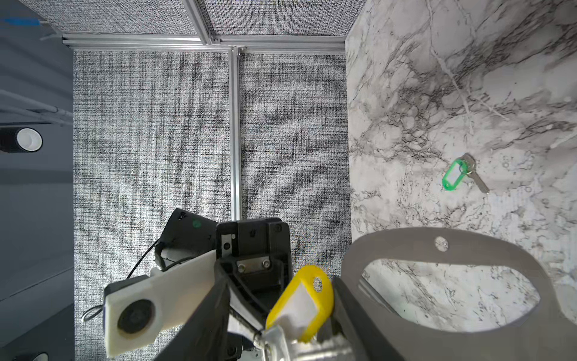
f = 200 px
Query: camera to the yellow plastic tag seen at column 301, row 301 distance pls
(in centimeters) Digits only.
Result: 9.0
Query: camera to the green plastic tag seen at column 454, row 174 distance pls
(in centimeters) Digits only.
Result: 28.8
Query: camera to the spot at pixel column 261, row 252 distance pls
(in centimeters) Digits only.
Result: 18.4
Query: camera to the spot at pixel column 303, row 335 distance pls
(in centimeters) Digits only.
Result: 8.9
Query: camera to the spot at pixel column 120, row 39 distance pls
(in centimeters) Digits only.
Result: 69.6
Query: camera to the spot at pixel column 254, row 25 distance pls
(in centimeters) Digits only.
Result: 66.3
